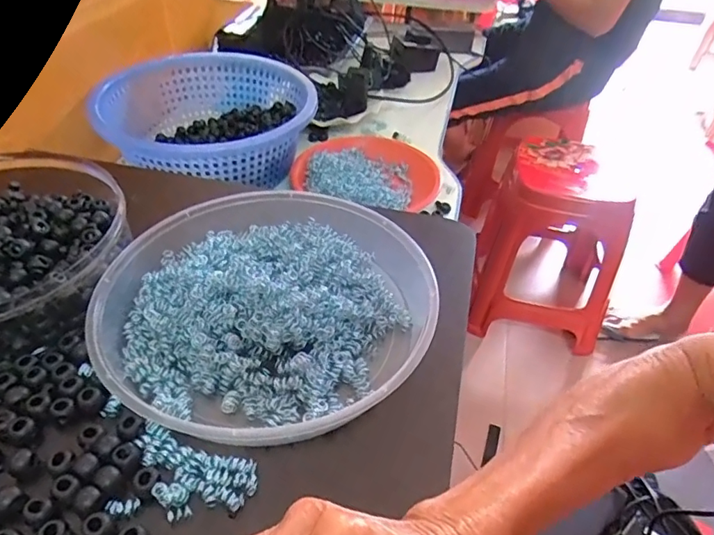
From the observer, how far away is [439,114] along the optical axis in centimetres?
90.7

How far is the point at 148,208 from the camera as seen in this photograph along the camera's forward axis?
0.509 metres

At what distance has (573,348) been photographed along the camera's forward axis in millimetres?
1354

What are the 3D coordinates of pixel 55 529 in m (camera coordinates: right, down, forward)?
(-0.155, 0.135, 0.266)

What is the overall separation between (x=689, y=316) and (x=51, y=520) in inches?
58.29

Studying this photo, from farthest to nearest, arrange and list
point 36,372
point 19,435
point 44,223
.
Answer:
1. point 44,223
2. point 36,372
3. point 19,435

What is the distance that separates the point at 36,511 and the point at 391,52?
100.0cm

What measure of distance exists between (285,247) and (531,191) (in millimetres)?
856

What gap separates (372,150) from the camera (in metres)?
0.760

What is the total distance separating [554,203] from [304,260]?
33.58 inches

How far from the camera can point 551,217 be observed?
3.792 feet

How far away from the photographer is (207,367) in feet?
1.124

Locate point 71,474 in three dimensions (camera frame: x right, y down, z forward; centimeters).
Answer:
(-15.9, 11.5, 28.7)

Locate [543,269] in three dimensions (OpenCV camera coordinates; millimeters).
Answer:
(629, 6, 1745)

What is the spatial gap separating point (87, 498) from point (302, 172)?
1.595 feet

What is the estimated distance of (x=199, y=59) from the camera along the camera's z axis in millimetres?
775

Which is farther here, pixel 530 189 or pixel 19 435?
pixel 530 189

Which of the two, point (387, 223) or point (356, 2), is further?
point (356, 2)

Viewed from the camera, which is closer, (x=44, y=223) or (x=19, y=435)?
(x=19, y=435)

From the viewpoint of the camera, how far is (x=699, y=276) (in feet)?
3.956

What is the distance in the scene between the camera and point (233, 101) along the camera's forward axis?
811 mm

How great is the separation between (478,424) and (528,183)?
0.668 m

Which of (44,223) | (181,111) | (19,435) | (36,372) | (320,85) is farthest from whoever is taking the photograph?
(320,85)
